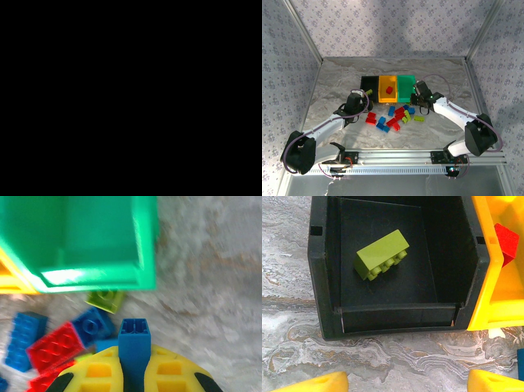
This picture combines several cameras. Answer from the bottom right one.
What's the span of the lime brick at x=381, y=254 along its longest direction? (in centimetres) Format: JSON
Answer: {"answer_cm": 6}
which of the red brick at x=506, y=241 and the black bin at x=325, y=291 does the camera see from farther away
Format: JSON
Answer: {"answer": "red brick"}
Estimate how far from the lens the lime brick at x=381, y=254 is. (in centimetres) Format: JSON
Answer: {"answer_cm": 17}
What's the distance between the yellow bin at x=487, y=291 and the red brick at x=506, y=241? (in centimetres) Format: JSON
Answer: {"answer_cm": 10}
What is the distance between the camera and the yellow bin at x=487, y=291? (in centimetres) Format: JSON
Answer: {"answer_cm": 15}
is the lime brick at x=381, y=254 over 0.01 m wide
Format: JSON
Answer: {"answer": true}
